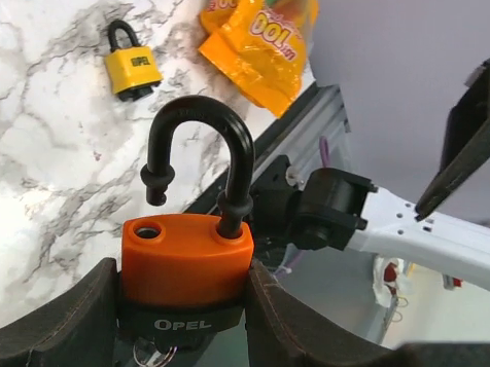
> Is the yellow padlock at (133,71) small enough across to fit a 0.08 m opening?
Yes
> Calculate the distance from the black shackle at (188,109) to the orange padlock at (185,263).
About 0.045 m
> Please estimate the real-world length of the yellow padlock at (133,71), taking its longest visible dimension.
About 0.070 m
